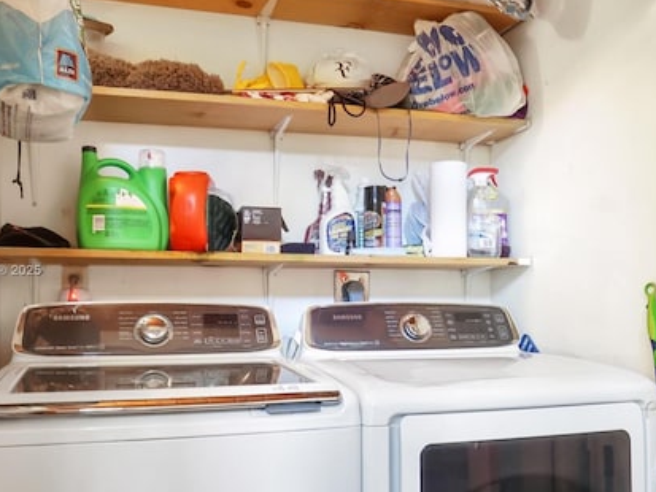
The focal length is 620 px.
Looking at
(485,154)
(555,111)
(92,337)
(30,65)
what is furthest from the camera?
(485,154)

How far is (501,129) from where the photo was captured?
203cm

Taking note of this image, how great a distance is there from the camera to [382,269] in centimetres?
215

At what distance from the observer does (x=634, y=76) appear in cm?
156

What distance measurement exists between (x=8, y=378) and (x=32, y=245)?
498mm

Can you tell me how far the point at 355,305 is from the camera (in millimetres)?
1697

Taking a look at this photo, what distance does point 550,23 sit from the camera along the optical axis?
193cm

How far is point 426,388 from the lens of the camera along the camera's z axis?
118 cm

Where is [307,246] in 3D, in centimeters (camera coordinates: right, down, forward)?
(-6, 0, 189)

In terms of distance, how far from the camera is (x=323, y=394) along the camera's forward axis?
111 cm

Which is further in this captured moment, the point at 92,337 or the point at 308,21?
the point at 308,21

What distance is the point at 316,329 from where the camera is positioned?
5.41 feet

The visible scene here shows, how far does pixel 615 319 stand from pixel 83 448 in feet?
4.23

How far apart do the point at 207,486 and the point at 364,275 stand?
1.19m

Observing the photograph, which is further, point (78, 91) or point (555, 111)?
point (555, 111)

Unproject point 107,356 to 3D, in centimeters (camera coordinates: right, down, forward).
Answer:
(-54, 27, 151)

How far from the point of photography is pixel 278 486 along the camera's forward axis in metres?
1.06

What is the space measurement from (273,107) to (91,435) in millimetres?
1126

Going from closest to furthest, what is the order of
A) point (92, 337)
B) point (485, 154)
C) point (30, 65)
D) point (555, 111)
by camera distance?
1. point (30, 65)
2. point (92, 337)
3. point (555, 111)
4. point (485, 154)

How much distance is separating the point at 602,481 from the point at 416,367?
463 millimetres

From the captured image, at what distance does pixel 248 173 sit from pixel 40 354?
2.86 ft

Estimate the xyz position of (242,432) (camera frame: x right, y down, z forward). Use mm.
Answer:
(-147, 322, 1052)
